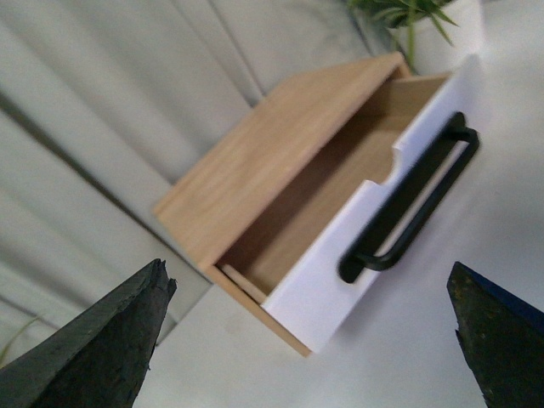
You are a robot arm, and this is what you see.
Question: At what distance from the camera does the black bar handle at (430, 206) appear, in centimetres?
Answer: Close to 28.4 cm.

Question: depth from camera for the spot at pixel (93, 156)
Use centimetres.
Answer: Close to 50.0 cm.

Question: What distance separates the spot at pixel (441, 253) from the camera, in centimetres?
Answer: 43.0 cm from the camera.

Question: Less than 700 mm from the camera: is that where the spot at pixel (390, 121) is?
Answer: Yes.

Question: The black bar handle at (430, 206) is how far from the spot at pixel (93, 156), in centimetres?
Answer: Close to 45.9 cm.

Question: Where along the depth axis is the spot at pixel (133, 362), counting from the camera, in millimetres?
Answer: Somewhere near 81 mm.

